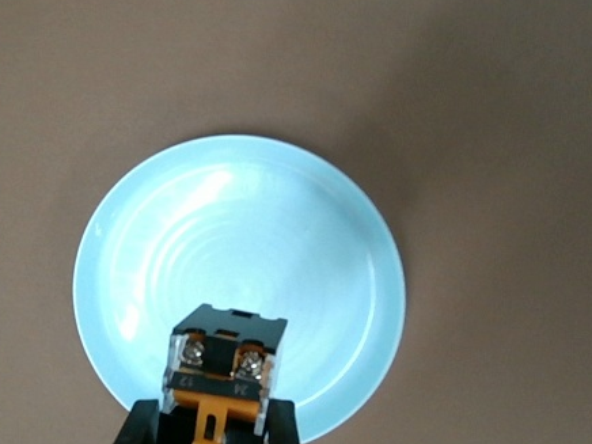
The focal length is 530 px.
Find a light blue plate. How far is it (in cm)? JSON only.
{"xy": [230, 222], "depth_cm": 29.5}
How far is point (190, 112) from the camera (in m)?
0.291
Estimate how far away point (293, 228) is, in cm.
29.3
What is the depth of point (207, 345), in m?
0.150
